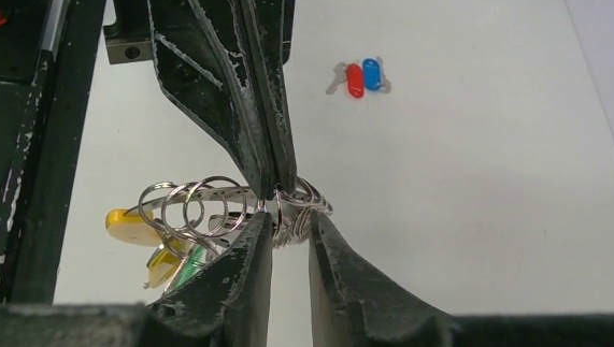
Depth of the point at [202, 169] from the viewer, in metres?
It's 0.447 metres away.
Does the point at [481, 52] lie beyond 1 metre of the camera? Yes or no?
No.
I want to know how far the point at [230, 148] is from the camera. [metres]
Close to 0.168 metres.
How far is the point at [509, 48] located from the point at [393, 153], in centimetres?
approx 29.5 centimetres
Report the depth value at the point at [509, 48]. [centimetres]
Somewhere near 68.2 centimetres.
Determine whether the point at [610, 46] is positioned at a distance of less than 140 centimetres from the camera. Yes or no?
Yes.
